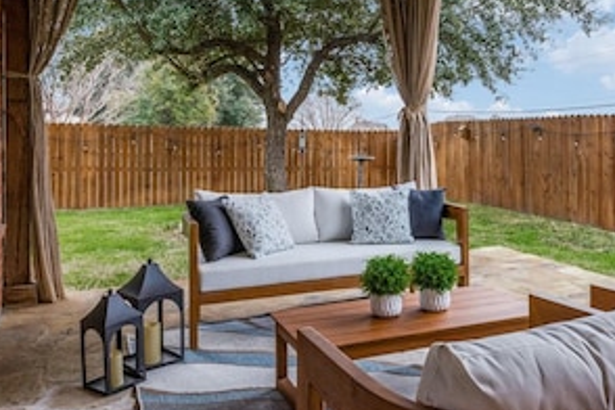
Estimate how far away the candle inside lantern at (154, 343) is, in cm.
294.9
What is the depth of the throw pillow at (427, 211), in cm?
426.2
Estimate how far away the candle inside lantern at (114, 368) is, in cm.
268.8
